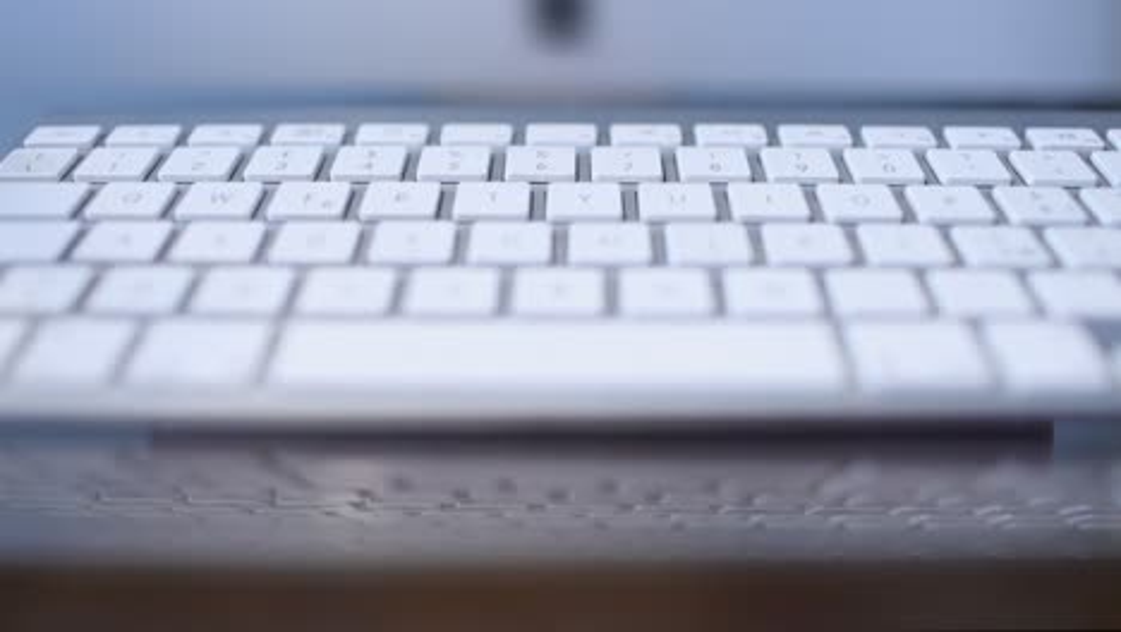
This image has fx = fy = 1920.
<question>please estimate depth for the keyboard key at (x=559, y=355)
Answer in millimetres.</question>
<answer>315</answer>
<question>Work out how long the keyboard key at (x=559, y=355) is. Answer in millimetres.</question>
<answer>92</answer>
